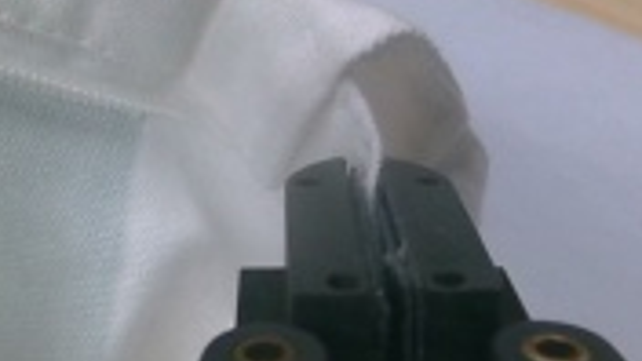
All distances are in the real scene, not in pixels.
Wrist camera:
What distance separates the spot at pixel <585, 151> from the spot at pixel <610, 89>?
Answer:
3.5cm
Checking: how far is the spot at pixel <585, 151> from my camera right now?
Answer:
30.2cm
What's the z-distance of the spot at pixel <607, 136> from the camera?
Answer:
30.5cm
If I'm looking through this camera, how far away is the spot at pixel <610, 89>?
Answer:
31.9cm
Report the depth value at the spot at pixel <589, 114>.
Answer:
31.2cm
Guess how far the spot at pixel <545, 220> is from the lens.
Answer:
28.4cm
